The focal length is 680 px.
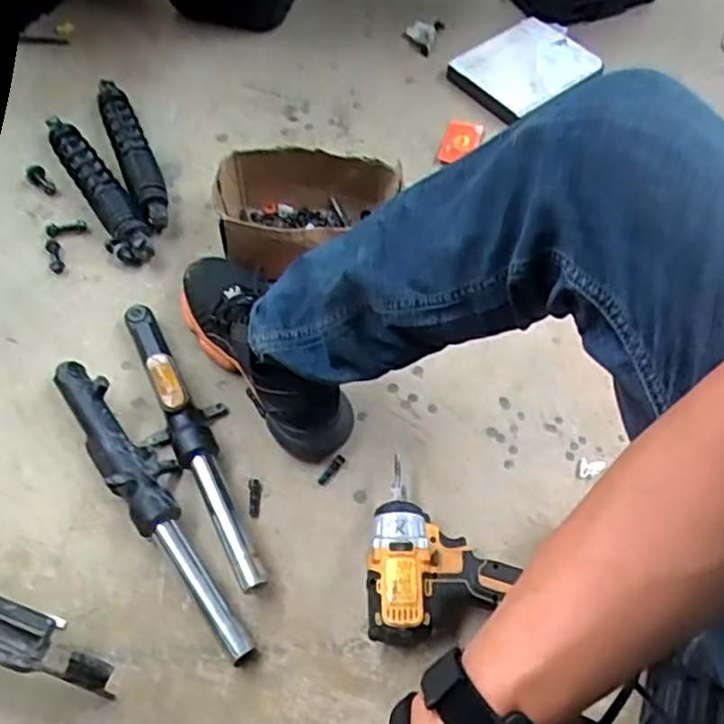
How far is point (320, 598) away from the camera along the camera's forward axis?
648 millimetres

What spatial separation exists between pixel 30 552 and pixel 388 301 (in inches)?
17.35

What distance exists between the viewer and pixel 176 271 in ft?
2.79

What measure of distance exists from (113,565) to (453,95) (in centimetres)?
81.7

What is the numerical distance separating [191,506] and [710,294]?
52.0 centimetres

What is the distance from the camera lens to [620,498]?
29.0 centimetres

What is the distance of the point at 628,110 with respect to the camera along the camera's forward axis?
384mm

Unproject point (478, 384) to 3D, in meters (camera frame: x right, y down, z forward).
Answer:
(0.133, 0.026, 0.773)

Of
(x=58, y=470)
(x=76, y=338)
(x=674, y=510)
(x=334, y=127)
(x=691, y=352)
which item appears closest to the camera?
(x=674, y=510)

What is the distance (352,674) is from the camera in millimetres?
618

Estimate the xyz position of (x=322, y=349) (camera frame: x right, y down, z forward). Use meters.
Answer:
(-0.035, -0.011, 0.611)

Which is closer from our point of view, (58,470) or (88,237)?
(58,470)

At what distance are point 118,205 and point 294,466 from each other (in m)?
0.42

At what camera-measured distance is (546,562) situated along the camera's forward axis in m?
0.31

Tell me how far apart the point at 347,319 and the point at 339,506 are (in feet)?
0.70

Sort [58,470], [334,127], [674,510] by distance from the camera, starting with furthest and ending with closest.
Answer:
[334,127] > [58,470] > [674,510]

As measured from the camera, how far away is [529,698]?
0.929ft

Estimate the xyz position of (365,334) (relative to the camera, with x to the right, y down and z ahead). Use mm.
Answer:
(3, -24, 593)

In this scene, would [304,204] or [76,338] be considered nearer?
[76,338]

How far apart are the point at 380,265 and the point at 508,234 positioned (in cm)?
13.4

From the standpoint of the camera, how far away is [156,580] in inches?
25.99

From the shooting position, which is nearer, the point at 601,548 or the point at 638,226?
the point at 601,548

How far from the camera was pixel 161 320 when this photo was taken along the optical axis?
80.9cm
